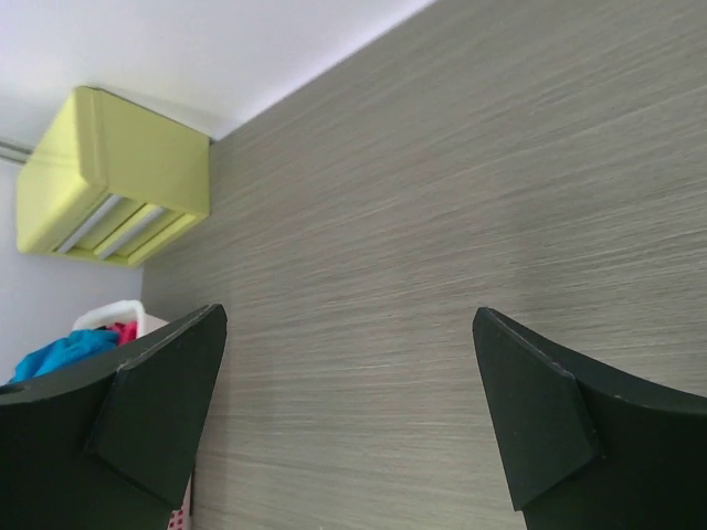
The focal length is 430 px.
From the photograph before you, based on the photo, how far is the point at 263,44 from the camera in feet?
1.72

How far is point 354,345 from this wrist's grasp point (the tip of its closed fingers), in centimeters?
29.8

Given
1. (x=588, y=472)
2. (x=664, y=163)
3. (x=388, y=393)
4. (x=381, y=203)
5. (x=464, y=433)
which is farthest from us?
(x=381, y=203)

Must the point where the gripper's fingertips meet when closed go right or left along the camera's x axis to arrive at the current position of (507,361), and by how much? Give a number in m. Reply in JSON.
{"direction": "right", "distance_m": 0.044}

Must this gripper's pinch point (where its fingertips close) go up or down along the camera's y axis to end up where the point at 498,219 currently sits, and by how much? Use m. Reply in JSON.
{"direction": "up", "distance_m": 0.056}

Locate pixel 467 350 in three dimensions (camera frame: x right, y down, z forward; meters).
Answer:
(0.094, 0.072, 0.359)

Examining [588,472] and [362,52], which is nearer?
[588,472]

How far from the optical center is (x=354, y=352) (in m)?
0.44

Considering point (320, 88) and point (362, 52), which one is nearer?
point (362, 52)

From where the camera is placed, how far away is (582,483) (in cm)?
7.9

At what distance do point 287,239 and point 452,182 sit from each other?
22.8 centimetres

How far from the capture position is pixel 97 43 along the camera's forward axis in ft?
1.70

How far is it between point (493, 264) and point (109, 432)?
32.2 cm

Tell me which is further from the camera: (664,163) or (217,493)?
(217,493)

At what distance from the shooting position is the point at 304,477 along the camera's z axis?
454 mm

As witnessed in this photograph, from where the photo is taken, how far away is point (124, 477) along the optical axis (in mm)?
86

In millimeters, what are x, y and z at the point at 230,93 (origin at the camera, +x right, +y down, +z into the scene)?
(-177, -243, 611)

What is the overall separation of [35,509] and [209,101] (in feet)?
2.12

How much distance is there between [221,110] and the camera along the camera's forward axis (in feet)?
2.13

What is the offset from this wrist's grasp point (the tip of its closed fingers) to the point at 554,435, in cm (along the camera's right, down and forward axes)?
(4.4, 1.8, -6.0)

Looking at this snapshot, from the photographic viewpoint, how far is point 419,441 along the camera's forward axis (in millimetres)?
374

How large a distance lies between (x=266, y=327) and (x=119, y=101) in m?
0.39

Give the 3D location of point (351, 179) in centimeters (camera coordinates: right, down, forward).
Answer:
(-0.4, -9.5, 48.3)

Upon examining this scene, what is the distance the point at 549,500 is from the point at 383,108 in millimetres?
437

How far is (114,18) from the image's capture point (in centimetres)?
48.1

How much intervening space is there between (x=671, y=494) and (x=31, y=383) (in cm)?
10.6

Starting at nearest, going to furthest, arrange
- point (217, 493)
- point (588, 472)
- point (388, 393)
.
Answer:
point (588, 472) → point (388, 393) → point (217, 493)
